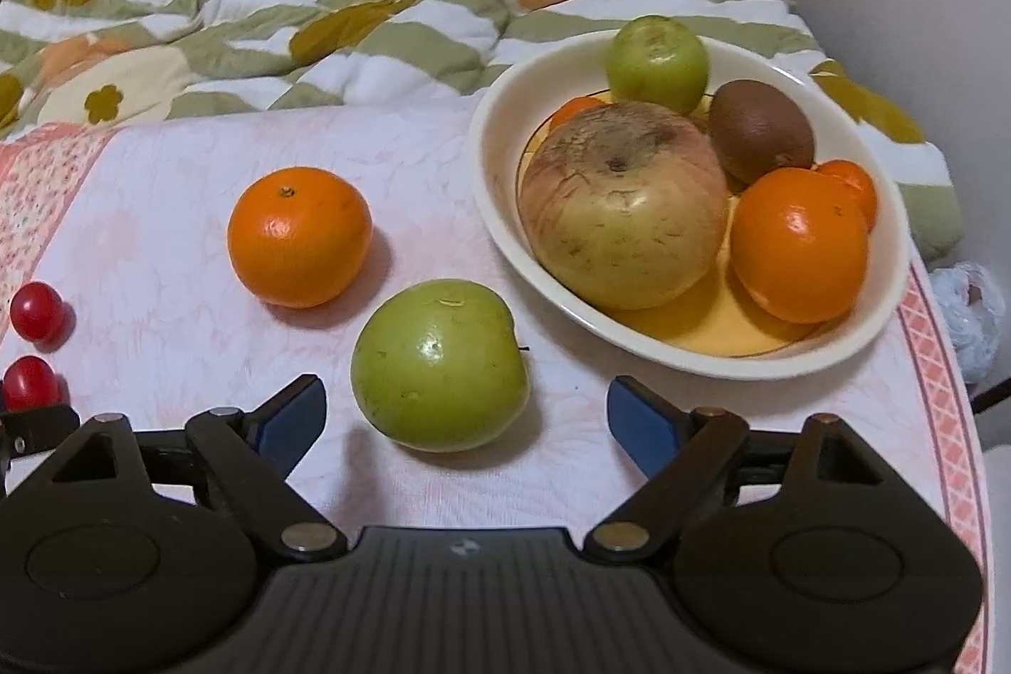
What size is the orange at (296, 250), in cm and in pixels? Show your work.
True span: about 5.5 cm
Edge pixels: (286, 308), (311, 167)
Span in pixels = sqrt((311 - 286)^2 + (308 - 167)^2) = 143 px
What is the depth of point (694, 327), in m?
0.185
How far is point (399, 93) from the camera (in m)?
0.549
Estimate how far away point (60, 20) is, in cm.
75.4
